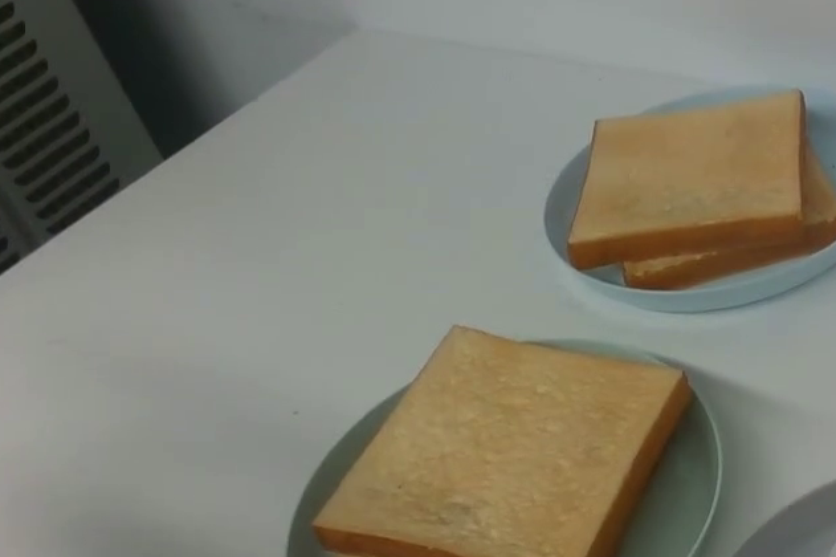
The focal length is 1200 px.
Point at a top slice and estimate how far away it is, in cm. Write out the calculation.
Pixel: (693, 187)
Edges: (580, 193), (800, 165)
Size in pixels = √((800 - 580)² + (193 - 165)²) = 222 px
Real size ≈ 11.2 cm
Depth = focal length × real size / size in pixels = 1200 × 11.2 / 222 = 60.5 cm
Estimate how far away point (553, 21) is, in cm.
79.9
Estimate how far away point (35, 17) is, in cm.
106.7
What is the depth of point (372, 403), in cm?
59.3
